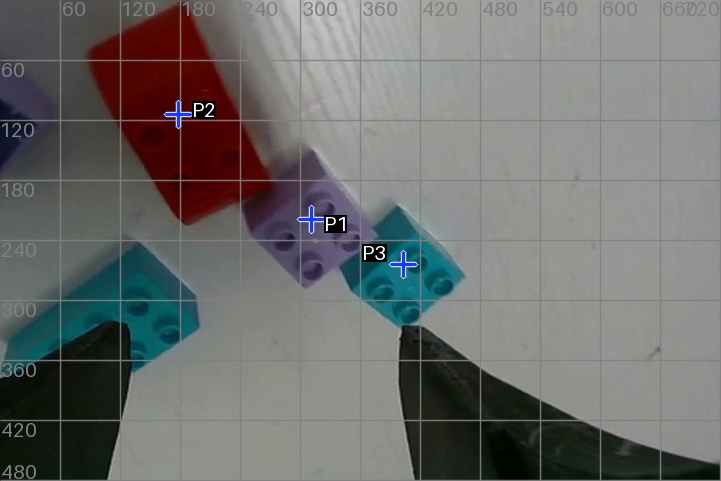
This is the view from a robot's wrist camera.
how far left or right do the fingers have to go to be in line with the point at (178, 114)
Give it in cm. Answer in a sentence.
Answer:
I need to move sideways to line up with the point at (178, 114), and the move is 2.4 cm to the left.
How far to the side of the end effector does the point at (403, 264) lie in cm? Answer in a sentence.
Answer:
The TCP must translate sideways to align with the point at (403, 264), by 4.7 cm to the right.
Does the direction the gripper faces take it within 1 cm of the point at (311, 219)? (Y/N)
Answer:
N
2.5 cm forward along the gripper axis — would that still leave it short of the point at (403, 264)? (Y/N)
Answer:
Y
